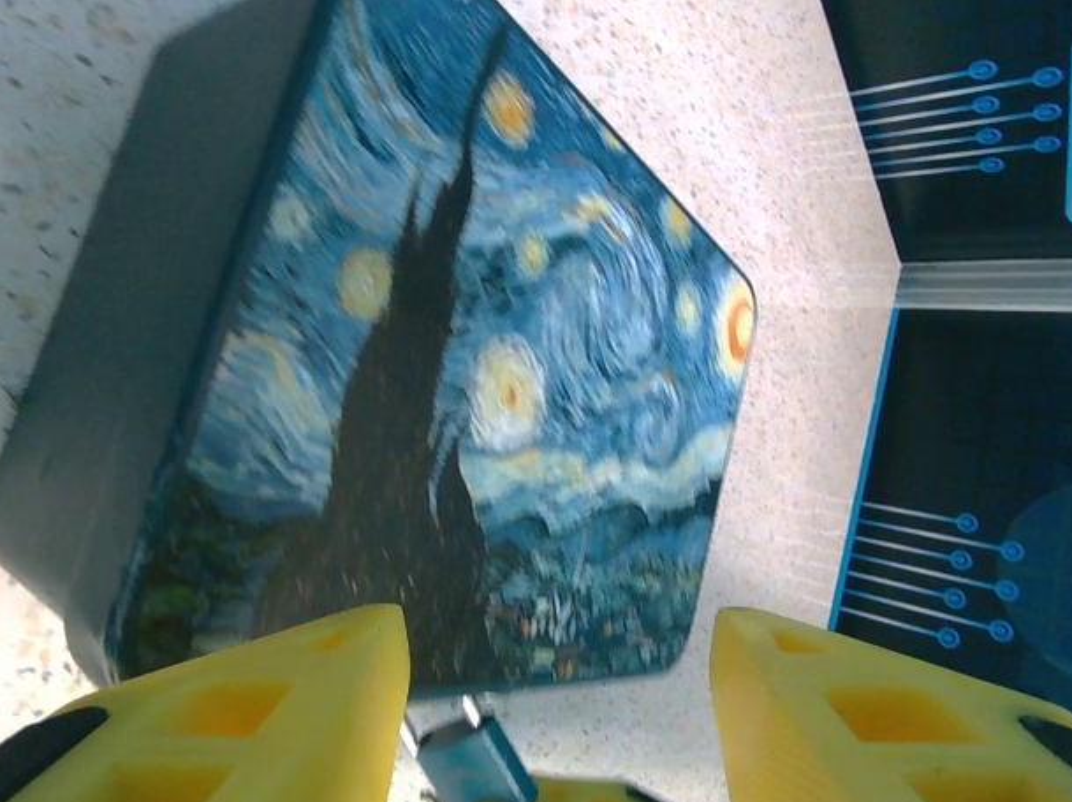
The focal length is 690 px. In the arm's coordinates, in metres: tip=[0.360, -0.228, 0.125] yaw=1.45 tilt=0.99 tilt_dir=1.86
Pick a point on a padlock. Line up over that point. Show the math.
Padlock: at (465, 765)
Spot straight below the gripper: (380, 577)
Gap right in the image ≈ 0.040 m
Gap up in the image ≈ -0.068 m
Image right, in the arm's axes = (cos(yaw), sin(yaw)) = (cos(1.45), sin(1.45)) = (0.121, 0.993)
Image up, in the arm's axes = (-sin(yaw), cos(yaw)) = (-0.993, 0.121)
Move = gap right * image right + gap up * image up = 0.040 * (0.121, 0.993) + (-0.068) * (-0.993, 0.121) = (0.072, 0.031) m
Goal = tip + move = (0.360, -0.228) + (0.072, 0.031) = (0.432, -0.197) m
Length of the move = sqrt(0.072^2 + 0.031^2) = 0.078 m
Lined up before moving (within 0.02 m)? 0.078 >= 0.02, so no
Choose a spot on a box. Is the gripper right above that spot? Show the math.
Box: at (479, 340)
Spot straight below the gripper: (380, 577)
Gap right in the image ≈ 0.023 m
Gap up in the image ≈ 0.039 m
Image right, in the arm's axes = (cos(yaw), sin(yaw)) = (cos(1.45), sin(1.45)) = (0.121, 0.993)
Image up, in the arm's axes = (-sin(yaw), cos(yaw)) = (-0.993, 0.121)
Move = gap right * image right + gap up * image up = 0.023 * (0.121, 0.993) + 0.039 * (-0.993, 0.121) = (-0.036, 0.028) m
Goal = tip + move = (0.360, -0.228) + (-0.036, 0.028) = (0.324, -0.200) m
Length of the move = sqrt((-0.036)^2 + 0.028^2) = 0.046 m
Lined up (within 0.02 m)? 0.046 >= 0.02, so no
